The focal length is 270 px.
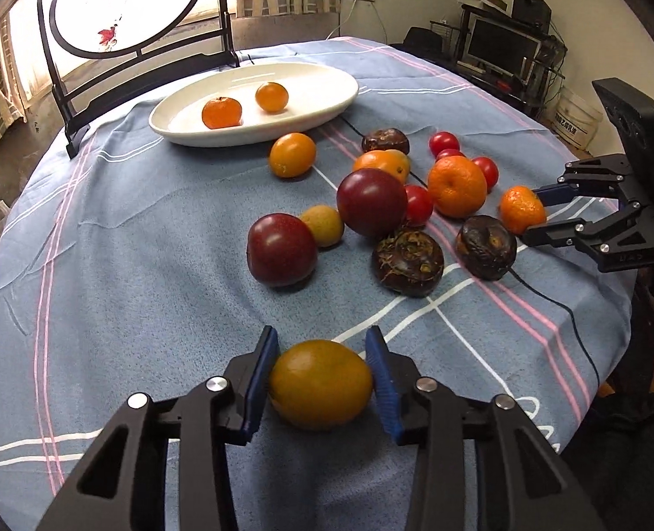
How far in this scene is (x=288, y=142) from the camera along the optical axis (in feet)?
0.616

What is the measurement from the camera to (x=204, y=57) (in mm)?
358

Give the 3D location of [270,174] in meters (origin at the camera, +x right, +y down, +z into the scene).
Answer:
(-0.046, -0.075, 0.208)

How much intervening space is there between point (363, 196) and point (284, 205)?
69 millimetres

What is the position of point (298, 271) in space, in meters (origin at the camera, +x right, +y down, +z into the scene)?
(-0.014, 0.003, 0.132)

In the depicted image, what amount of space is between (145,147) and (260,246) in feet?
0.865

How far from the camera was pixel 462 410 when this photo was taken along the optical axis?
6.7 cm

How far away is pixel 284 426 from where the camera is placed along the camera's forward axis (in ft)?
0.330

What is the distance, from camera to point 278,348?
0.119m

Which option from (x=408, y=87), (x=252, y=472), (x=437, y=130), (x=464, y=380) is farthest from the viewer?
(x=408, y=87)

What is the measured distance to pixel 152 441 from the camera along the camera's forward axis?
0.052m

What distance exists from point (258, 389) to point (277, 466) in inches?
1.72

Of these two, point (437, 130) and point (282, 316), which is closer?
point (282, 316)

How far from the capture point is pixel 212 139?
0.199 meters

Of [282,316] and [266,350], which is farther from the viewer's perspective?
[282,316]

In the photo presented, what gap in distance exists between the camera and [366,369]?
9.8 centimetres

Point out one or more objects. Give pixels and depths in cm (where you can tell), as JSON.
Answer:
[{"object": "dull yellow-orange fruit", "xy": [319, 384], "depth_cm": 8.5}, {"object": "bench", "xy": [127, 251], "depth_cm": 15.6}, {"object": "blue striped cloth", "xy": [148, 285], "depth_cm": 14.1}, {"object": "white plate", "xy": [324, 106]}, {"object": "round painted screen", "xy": [127, 18]}]

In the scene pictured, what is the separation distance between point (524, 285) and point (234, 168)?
24.6 centimetres
